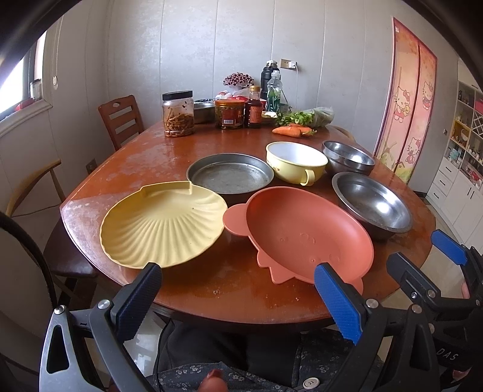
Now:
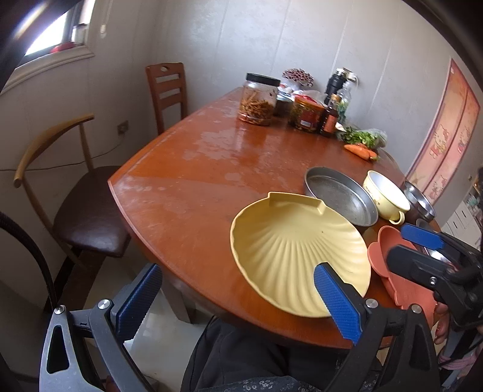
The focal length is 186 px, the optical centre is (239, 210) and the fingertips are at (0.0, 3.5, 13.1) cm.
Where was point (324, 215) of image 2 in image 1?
[193, 193]
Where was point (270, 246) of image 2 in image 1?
[139, 230]
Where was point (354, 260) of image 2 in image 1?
[215, 226]
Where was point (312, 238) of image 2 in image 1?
[180, 215]
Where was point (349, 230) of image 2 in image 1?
[215, 201]
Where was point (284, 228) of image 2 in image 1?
[155, 213]
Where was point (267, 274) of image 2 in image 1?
[132, 252]
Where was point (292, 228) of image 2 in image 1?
[163, 211]
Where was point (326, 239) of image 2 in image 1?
[195, 213]
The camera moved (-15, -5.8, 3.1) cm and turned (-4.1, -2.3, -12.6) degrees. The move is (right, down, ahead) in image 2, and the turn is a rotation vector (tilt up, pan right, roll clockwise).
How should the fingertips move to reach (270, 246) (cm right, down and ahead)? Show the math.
Match in image 1: (139, 230)
Lens distortion: too large to triangulate
Depth by eye ~ 18.4 cm
Right of the camera = (x - centre x) * depth / focal length = (270 - 239) * 18.4 / 186 = 3.1 cm
Down from the camera = (y - centre y) * depth / focal length = (246 - 210) * 18.4 / 186 = 3.6 cm
Offset = (right, down, depth) - fingertips = (3.1, 3.6, 18.4) - (0.0, 3.5, 13.1) = (3.1, 0.1, 5.3) cm
Would closing now pinch that exact spot? no
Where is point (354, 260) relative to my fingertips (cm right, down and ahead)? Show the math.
Match in image 1: (215, 226)
Lens distortion: too large to triangulate
Depth by eye ~ 17.5 cm
Right of the camera ~ 12.9 cm
Down from the camera ~ 5.6 cm
Offset = (right, down, depth) - fingertips = (12.9, 5.6, 17.5) - (0.0, 3.5, 13.1) = (12.9, 2.1, 4.4) cm
Would closing now pinch that exact spot? no
